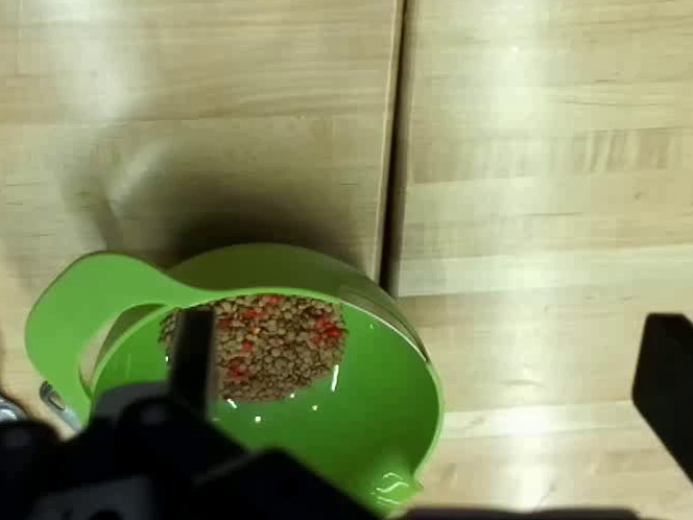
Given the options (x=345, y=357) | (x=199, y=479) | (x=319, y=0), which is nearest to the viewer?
(x=199, y=479)

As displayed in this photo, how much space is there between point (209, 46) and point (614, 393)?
0.363 m

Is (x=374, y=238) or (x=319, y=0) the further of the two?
(x=374, y=238)

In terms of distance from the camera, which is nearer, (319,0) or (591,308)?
(319,0)

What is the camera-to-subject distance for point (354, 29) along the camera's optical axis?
1.208 ft

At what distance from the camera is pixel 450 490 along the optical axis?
1.905 feet

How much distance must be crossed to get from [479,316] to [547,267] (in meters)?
0.051

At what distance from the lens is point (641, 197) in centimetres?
45.0

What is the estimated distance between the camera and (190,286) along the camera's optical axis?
0.336 metres

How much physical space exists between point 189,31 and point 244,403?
23.4 cm

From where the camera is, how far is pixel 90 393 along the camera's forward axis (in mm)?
366

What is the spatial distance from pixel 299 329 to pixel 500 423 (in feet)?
0.585

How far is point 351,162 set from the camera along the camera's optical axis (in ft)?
1.345

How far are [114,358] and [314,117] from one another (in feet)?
0.527

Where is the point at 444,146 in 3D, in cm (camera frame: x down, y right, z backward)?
(-6.0, 5.1, -41.2)

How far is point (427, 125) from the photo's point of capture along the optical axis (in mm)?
403

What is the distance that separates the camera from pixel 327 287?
0.354 meters

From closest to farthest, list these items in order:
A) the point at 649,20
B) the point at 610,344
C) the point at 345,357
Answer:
the point at 649,20
the point at 345,357
the point at 610,344

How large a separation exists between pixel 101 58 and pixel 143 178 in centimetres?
6.6

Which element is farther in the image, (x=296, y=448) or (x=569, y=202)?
(x=296, y=448)

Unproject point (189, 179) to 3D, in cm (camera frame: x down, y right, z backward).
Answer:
(-4.3, -8.4, -40.1)

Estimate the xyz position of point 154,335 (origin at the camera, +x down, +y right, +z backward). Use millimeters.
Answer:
(43, -110, -432)

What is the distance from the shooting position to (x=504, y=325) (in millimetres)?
492
